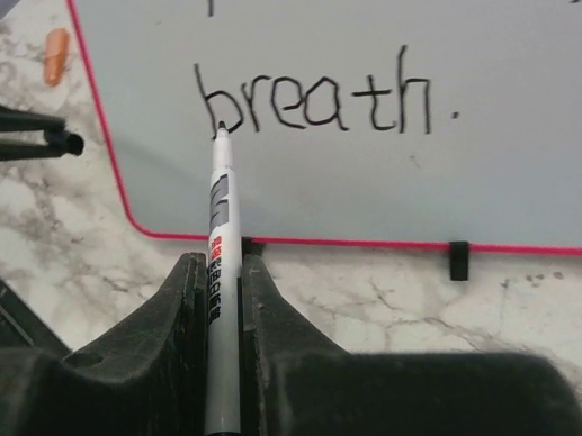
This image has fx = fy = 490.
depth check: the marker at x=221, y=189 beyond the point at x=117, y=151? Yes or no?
No

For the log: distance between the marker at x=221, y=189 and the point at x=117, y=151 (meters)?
0.246 meters

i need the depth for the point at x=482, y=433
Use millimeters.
32 millimeters

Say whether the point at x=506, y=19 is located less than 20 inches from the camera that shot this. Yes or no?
Yes

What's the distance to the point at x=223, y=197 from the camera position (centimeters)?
16.5 centimeters

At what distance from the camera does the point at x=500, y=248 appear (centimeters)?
35.7 centimeters

